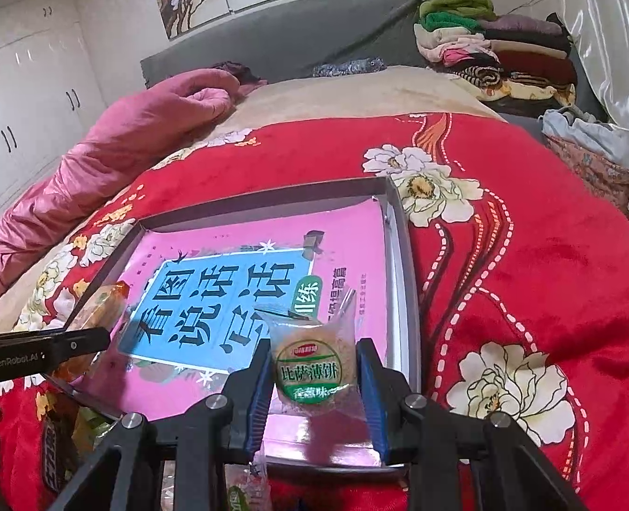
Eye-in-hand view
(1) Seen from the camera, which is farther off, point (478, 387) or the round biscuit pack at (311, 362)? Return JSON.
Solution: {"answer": "point (478, 387)"}
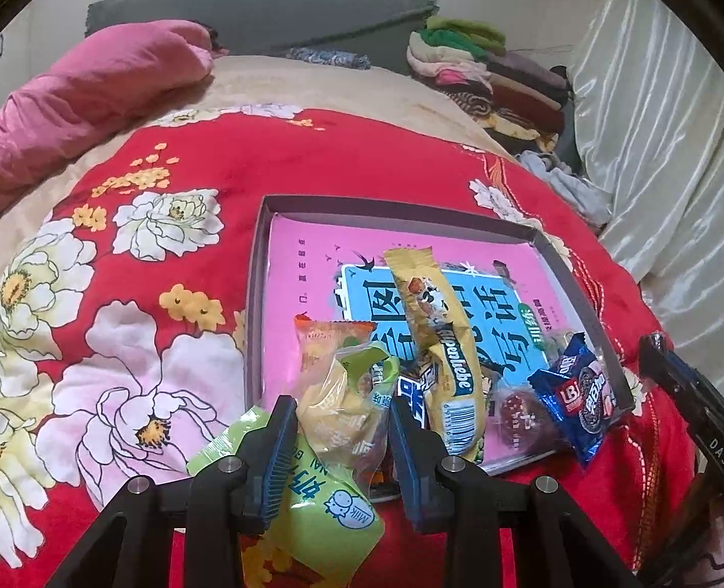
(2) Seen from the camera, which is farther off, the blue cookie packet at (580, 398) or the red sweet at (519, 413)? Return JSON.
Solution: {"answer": "red sweet"}
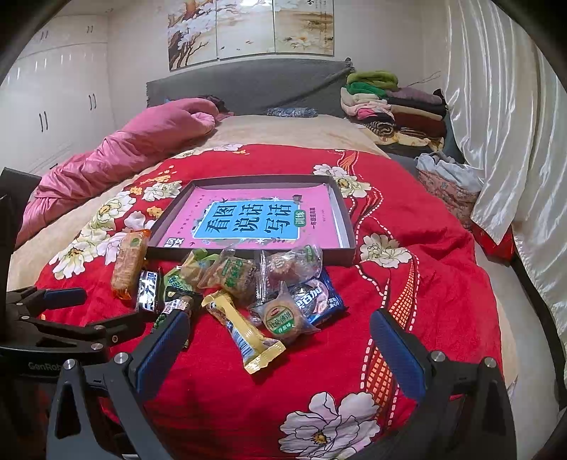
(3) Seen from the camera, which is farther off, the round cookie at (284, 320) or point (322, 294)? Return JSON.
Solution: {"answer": "point (322, 294)"}
